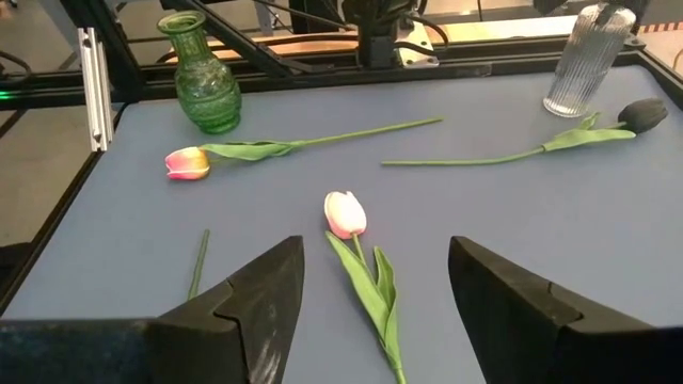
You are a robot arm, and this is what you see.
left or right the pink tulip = Left
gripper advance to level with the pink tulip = 195 mm
